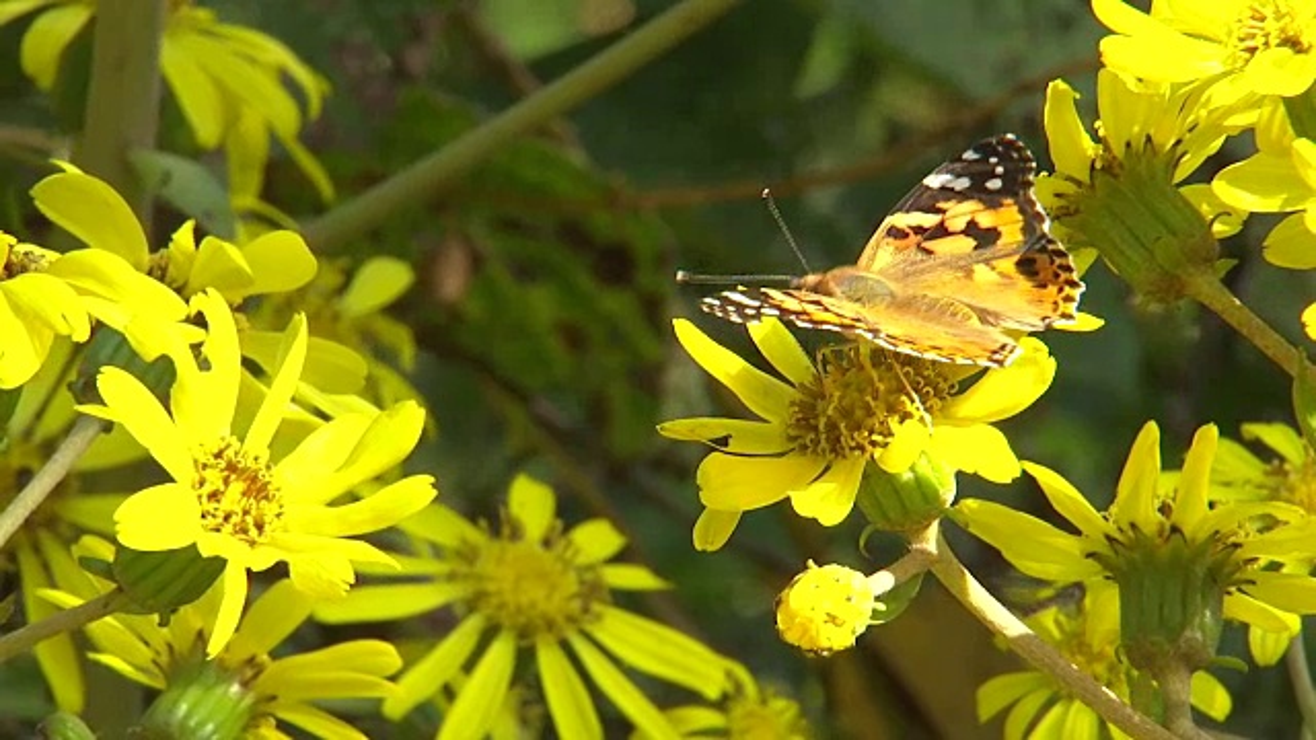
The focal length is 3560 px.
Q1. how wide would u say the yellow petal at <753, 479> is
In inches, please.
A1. about 0.2 inches

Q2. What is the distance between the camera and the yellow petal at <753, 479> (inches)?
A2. about 17.1 inches

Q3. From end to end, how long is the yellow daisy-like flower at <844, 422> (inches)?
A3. about 1.9 inches

